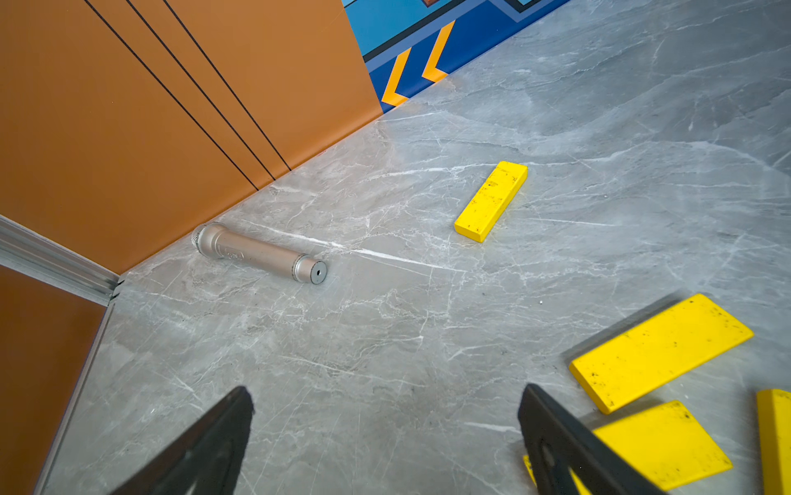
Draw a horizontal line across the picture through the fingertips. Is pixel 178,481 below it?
yes

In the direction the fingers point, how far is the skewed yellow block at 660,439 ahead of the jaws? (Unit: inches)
1.0 inches

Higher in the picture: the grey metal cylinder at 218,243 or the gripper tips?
the grey metal cylinder at 218,243

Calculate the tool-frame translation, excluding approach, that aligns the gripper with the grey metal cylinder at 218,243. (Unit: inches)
left: 8.9 inches, down: 3.2 inches

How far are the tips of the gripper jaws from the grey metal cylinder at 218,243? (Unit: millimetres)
360 millimetres

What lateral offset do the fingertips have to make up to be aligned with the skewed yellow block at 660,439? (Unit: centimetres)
right: 14.7 centimetres

